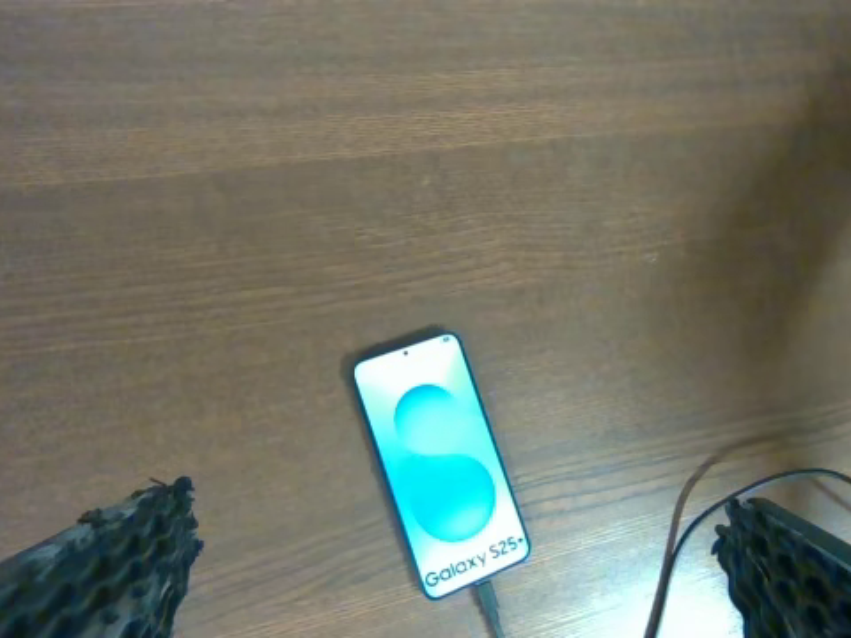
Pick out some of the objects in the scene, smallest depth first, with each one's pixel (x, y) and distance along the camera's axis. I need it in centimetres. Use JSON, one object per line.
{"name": "smartphone with blue screen", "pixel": [445, 475], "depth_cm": 37.0}
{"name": "black cable", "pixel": [484, 591], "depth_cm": 37.4}

